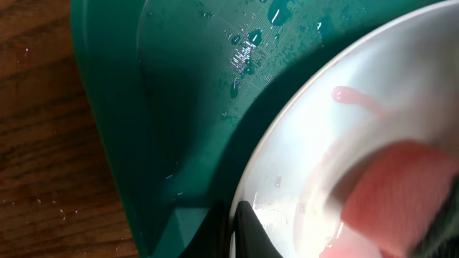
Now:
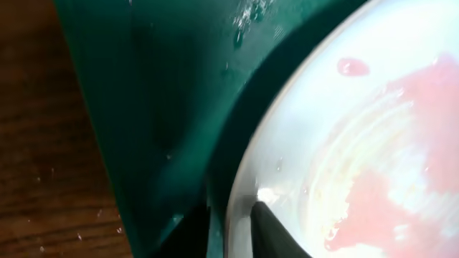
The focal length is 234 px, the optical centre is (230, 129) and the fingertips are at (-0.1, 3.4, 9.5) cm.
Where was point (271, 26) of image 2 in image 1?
[261, 77]
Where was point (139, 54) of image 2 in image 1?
[150, 103]
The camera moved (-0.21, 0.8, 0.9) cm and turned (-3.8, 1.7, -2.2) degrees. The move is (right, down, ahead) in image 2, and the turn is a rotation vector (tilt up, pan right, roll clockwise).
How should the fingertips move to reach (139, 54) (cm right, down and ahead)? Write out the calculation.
Match in image 1: (150, 103)
Lens distortion: small
Corrected for the turn = (150, 103) rotated by (3.8, -1.7, 2.2) degrees = (143, 84)
Shift in y = 84 - 54 = 30 px
Pixels from centre = 84 - 129 = -45 px
Depth = (focal length * move down - pixels from centre * move ahead) / shift = (234 * 0.8 - (-45) * 0.9) / 30 = (187.2 - (-40.5)) / 30 = 227.7 / 30 = 7.6 cm
Right of the camera = (x - centre x) * depth / focal length = (139 - 230) * 7.6 / 234 = -3.0 cm
Down from the camera = (y - centre y) * depth / focal length = (54 - 129) * 7.6 / 234 = -2.4 cm
From the fingertips = (right, down, depth) - fingertips = (-3.0, -2.4, 7.6) - (-0.1, 3.4, 9.5) = (-2.9, -5.8, -1.9) cm
Would closing now pinch that exact spot? no
